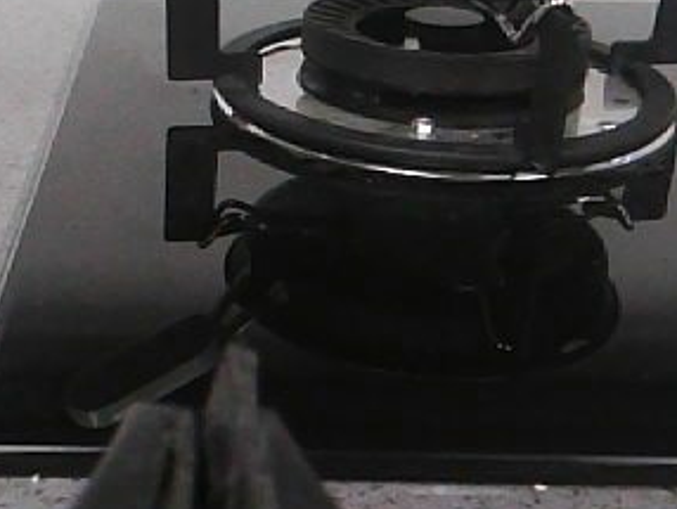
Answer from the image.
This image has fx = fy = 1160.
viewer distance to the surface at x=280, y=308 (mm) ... 310
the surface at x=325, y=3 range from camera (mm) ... 439
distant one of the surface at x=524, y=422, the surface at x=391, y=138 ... surface at x=391, y=138
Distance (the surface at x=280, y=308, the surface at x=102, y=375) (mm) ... 56
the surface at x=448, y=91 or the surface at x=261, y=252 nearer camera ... surface at x=261, y=252
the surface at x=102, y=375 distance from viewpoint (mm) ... 274
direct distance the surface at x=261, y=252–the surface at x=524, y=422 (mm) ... 102
